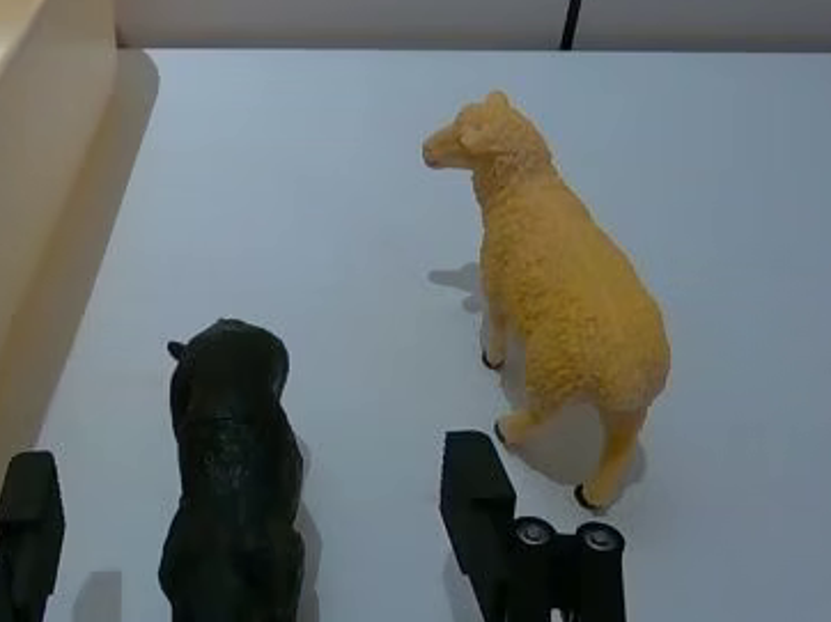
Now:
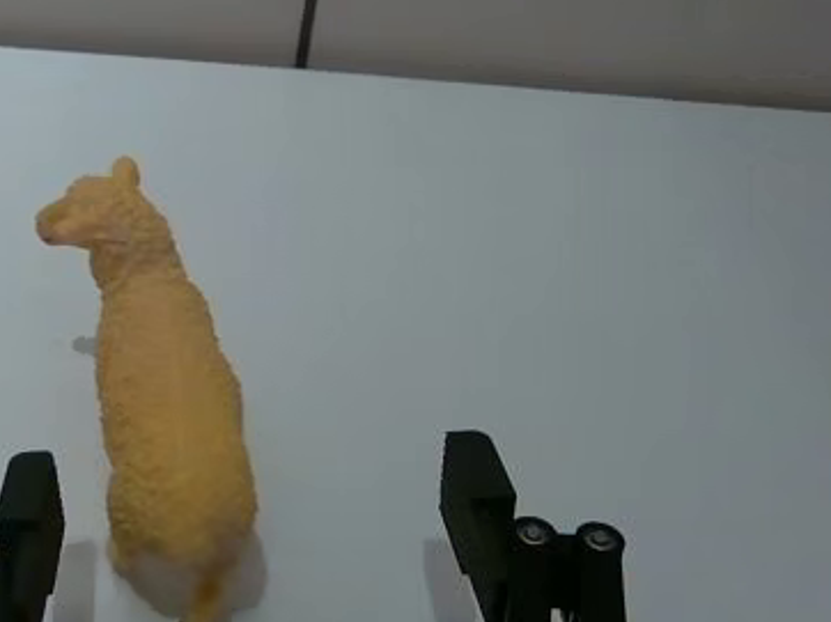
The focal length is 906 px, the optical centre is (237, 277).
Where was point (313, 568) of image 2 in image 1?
[689, 448]
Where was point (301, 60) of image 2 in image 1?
[567, 43]
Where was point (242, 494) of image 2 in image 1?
[665, 341]
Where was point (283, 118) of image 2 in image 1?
[564, 92]
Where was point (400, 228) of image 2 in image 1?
[697, 177]
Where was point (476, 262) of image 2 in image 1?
[780, 201]
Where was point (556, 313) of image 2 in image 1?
out of view
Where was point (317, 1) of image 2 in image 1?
out of view
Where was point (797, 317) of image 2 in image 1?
out of view
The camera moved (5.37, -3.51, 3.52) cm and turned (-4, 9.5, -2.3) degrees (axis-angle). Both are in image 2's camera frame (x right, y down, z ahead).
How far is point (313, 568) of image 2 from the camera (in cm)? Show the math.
In image 1: (689, 448)
Lens distortion: small
Without the rotation = (689, 448) rotated by (4, -9.5, 2.3) degrees = (505, 388)
Shift in x = 505 - 313 = 192 px
Pixels from centre = 505 - 237 = 268 px
Depth = (focal length * move right - pixels from centre * move ahead) / shift = (906 * 5.37 - 268 * 3.52) / 192 = (4865.22 - 943.36) / 192 = 3921.86 / 192 = 20.4 cm
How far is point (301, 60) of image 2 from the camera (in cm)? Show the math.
In image 1: (567, 43)
Lens distortion: small
Without the rotation = (567, 43) rotated by (4, -9.5, 2.3) degrees = (420, -3)
Shift in x = 420 - 301 = 119 px
Pixels from centre = 420 - 237 = 183 px
Depth = (focal length * move right - pixels from centre * move ahead) / shift = (906 * 5.37 - 183 * 3.52) / 119 = (4865.22 - 644.16) / 119 = 4221.06 / 119 = 35.5 cm
